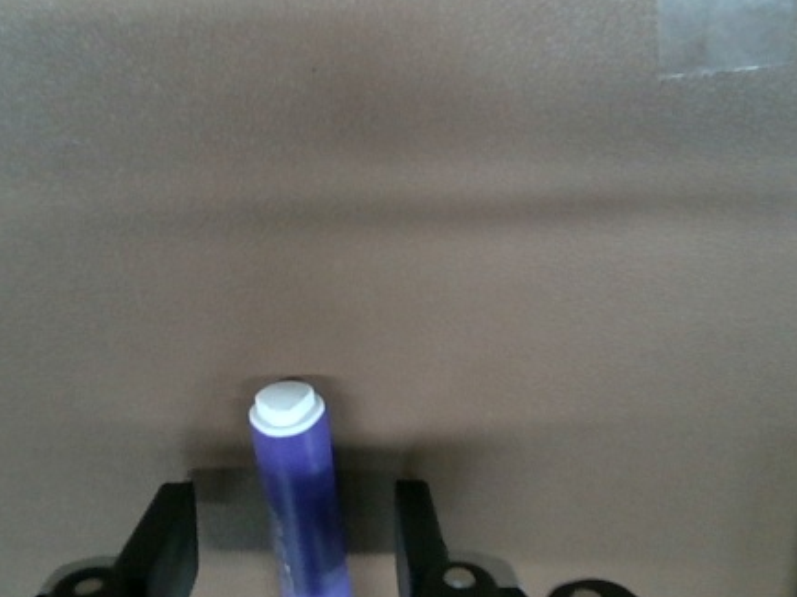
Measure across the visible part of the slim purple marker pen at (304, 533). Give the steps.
True span ≈ 1.6 cm
Endpoints: (272, 538), (345, 528)
Span in the image = √((345 - 272)² + (538 - 528)²) = 74 px
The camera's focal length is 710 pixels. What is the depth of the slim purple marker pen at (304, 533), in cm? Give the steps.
Distance = focal length · true span / span in the image = 710 · 1.6 / 74 = 15.4 cm
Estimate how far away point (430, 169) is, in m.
0.134
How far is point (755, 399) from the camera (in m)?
0.146
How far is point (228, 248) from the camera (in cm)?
14.0
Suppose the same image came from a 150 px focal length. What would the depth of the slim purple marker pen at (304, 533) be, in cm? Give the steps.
Distance = focal length · true span / span in the image = 150 · 1.6 / 74 = 3.2 cm
